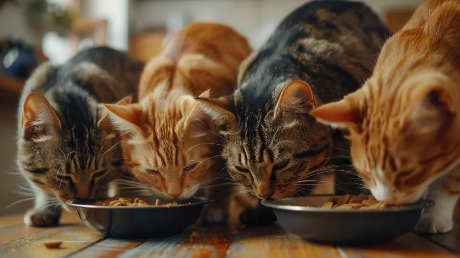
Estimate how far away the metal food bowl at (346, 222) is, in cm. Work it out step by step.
Opposite edges: (261, 202), (423, 209)
True size ~ 12.2 cm
Size in the image = sqrt((423 - 261)**2 + (209 - 202)**2) = 162 px
Focal length ~ 430 px
Depth = focal length * true size / size in the image = 430 * 12.2 / 162 = 32.4 cm
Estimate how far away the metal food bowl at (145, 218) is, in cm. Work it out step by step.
Opposite edges: (68, 204), (207, 202)
True size ~ 12.3 cm
Size in the image = sqrt((207 - 68)**2 + (204 - 202)**2) = 139 px
Depth = focal length * true size / size in the image = 430 * 12.3 / 139 = 38.1 cm
